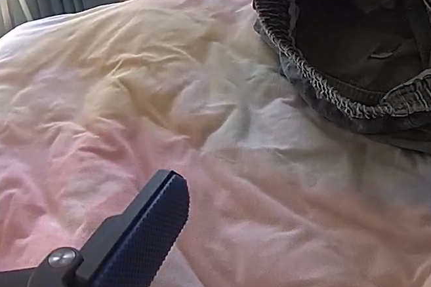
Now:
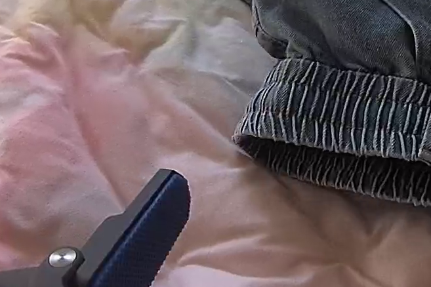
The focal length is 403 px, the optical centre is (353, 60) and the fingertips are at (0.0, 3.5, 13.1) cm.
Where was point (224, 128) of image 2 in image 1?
[277, 195]
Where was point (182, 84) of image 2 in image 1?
[238, 161]
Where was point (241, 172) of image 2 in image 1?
[294, 233]
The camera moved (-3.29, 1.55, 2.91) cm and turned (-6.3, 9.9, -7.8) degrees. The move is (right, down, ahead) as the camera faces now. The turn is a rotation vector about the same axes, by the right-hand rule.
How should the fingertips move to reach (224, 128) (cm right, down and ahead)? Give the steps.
Same point in image 1: (277, 195)
Lens distortion: small
Without the rotation = (277, 195) rotated by (6.3, -9.9, 7.8) degrees = (190, 137)
Shift in x = 190 - 224 = -34 px
Pixels from centre = 190 - 353 = -163 px
Depth = (focal length * move right - pixels from centre * move ahead) / shift = (403 * (-3.29) - (-163) * 2.91) / (-34) = (-1325.87 - (-474.33)) / (-34) = -851.54 / (-34) = 25.0 cm
Right of the camera: about -8.4 cm
Down from the camera: about 4.5 cm
Offset = (right, down, depth) - fingertips = (-8.4, 4.5, 25.0) - (0.0, 3.5, 13.1) = (-8.4, 1.0, 11.9) cm
Between the fingers? no
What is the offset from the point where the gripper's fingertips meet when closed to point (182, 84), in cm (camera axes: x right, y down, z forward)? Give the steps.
Same point in image 1: (238, 161)
Lens distortion: too large to triangulate
Estimated depth: about 27.7 cm
Right of the camera: about -12.6 cm
Down from the camera: about 1.8 cm
Offset = (right, down, depth) - fingertips = (-12.6, 1.8, 27.7) - (0.0, 3.5, 13.1) = (-12.6, -1.7, 14.6) cm
Between the fingers? no
